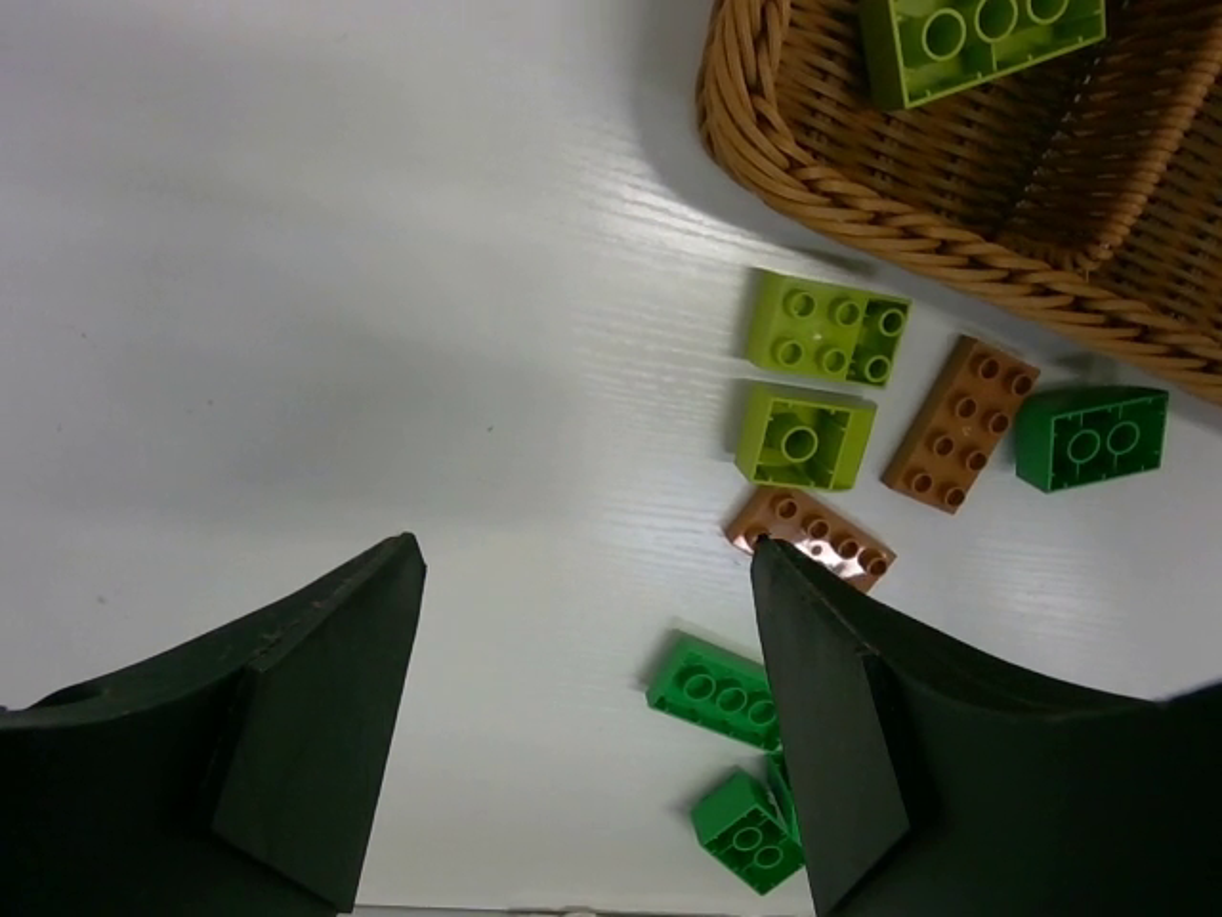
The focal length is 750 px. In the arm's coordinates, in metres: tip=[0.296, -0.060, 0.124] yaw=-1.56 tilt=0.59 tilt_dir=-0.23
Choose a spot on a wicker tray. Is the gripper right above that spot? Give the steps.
Wicker tray: pixel (1054, 190)
Spot straight below the gripper: (544, 412)
Offset right in the picture ~ 0.163 m
Offset up in the picture ~ 0.072 m
Picture right, in the arm's axes = (cos(yaw), sin(yaw)) = (cos(-1.56), sin(-1.56)) = (0.011, -1.000)
Picture up, in the arm's axes = (-sin(yaw), cos(yaw)) = (1.000, 0.011)
Move = offset right * picture right + offset up * picture up = 0.163 * (0.011, -1.000) + 0.072 * (1.000, 0.011) = (0.074, -0.162) m
Target = tip + move = (0.296, -0.060) + (0.074, -0.162) = (0.370, -0.222) m
Length of the move = sqrt(0.074**2 + (-0.162)**2) = 0.178 m
Lined up (within 0.02 m)? 0.178 >= 0.02, so no
